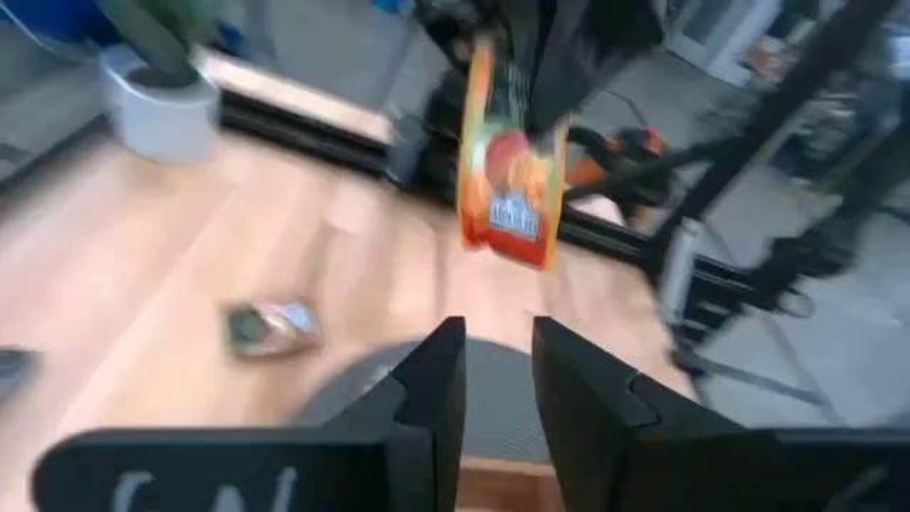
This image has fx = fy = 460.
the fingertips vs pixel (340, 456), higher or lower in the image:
higher
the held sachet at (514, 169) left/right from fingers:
1.2 centimetres to the right
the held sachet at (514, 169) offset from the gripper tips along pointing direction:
9.4 centimetres
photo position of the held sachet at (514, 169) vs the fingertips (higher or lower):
higher
